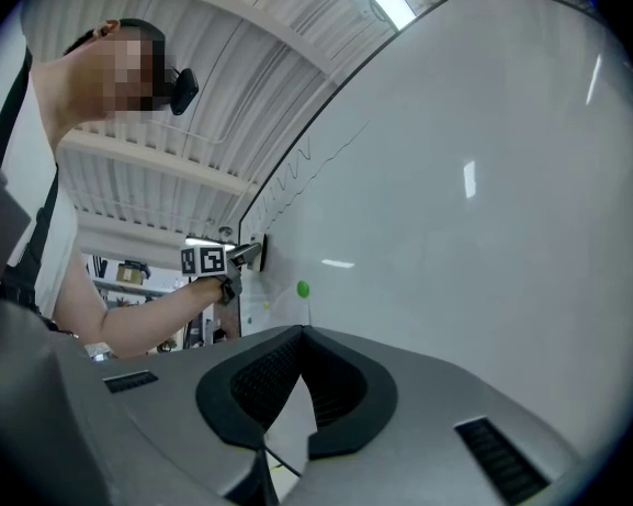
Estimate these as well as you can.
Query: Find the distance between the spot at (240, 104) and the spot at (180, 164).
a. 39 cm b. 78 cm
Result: b. 78 cm
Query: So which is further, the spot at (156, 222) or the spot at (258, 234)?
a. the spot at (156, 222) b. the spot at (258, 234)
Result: a. the spot at (156, 222)
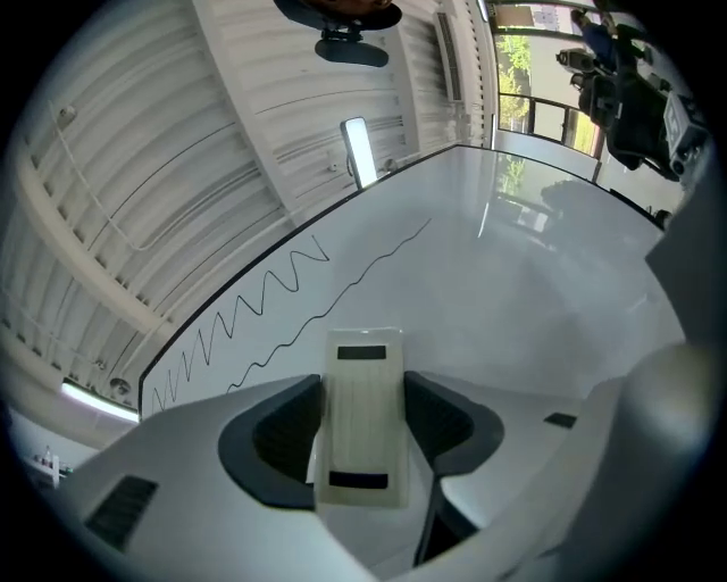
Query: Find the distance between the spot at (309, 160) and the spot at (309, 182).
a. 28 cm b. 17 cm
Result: b. 17 cm
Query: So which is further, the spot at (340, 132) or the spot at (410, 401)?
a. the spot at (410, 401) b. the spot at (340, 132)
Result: b. the spot at (340, 132)
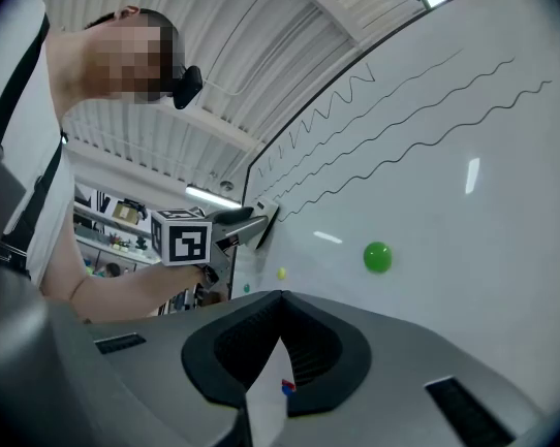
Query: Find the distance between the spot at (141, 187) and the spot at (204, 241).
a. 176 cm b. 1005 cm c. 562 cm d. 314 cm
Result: d. 314 cm
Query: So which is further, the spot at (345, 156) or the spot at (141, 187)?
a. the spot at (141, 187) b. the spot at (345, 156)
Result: a. the spot at (141, 187)
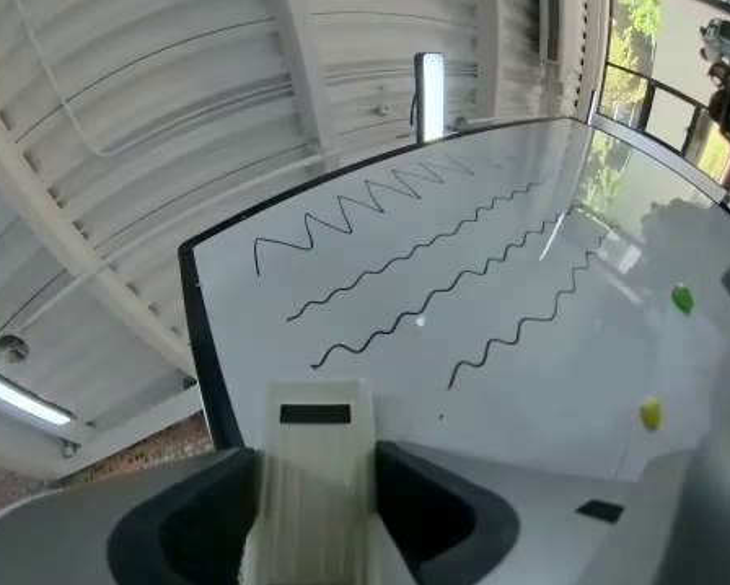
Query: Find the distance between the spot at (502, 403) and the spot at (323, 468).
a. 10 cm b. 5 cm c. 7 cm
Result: a. 10 cm
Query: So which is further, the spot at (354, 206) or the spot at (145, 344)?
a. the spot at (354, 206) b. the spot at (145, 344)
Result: b. the spot at (145, 344)
